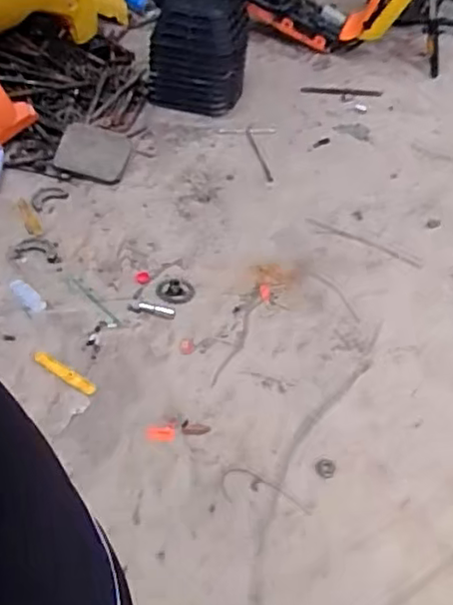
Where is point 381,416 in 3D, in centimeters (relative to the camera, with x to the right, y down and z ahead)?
(30.0, 22.2, 123.5)

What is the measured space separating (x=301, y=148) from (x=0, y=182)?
0.897m

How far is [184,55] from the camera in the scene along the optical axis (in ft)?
6.186

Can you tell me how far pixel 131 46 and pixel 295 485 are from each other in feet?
5.593

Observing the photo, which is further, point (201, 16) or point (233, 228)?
point (201, 16)

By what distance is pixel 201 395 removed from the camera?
4.006 feet

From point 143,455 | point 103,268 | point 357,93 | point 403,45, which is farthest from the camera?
point 403,45

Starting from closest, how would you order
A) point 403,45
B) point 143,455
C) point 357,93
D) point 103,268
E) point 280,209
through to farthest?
point 143,455 < point 103,268 < point 280,209 < point 357,93 < point 403,45

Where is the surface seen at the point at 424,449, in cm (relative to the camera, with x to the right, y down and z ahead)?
(37.0, 27.6, 119.5)

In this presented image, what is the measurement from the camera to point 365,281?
1.523m

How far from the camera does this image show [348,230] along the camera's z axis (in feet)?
5.432

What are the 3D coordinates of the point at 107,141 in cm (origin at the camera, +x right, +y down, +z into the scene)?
(-31.5, -42.5, 167.4)

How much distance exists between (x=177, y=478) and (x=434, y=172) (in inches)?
50.39

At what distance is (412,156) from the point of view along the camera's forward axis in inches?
77.08

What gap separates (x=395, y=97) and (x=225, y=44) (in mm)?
667

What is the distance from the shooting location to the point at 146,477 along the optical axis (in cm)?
110.4

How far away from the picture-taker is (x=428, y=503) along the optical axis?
112.1cm

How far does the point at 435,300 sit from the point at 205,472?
2.365 feet

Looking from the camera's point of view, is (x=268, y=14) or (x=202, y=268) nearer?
(x=202, y=268)

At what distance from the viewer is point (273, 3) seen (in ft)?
7.746

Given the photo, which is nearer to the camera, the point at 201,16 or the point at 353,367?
the point at 353,367

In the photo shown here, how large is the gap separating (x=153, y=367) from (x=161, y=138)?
857 mm

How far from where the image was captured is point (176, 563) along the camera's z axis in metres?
1.008
